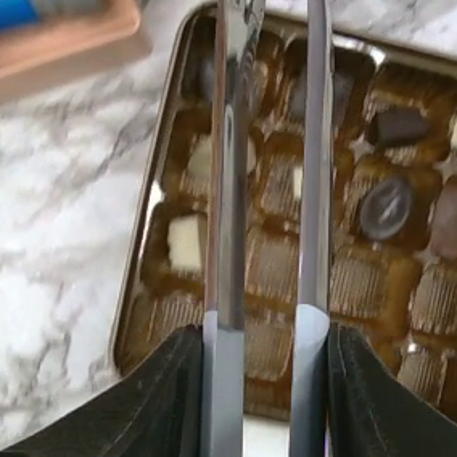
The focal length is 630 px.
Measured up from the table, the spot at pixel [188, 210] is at 3.0 centimetres.
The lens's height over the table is 34.1 centimetres.
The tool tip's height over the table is 19.3 centimetres.
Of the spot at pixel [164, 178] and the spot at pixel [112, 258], the spot at pixel [164, 178] is higher.
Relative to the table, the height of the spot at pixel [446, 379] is 4.1 centimetres.
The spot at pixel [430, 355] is 4.0 centimetres above the table.
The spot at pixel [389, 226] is 3.8 centimetres above the table.
